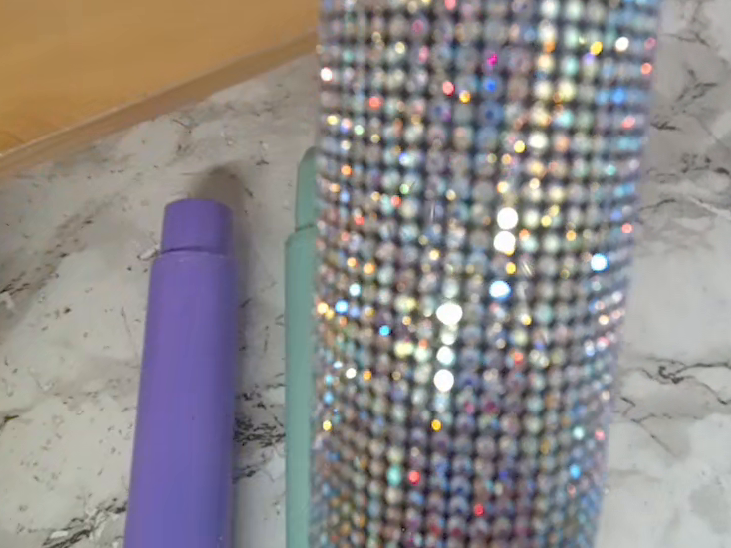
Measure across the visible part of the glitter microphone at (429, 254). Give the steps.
True size ≈ 3.4 cm
Edge pixels: (313, 250), (631, 261)
Apparent size = √((631 − 313)² + (261 − 250)²) = 318 px
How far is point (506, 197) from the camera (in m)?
0.063
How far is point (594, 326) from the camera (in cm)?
6.9
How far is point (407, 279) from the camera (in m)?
0.065
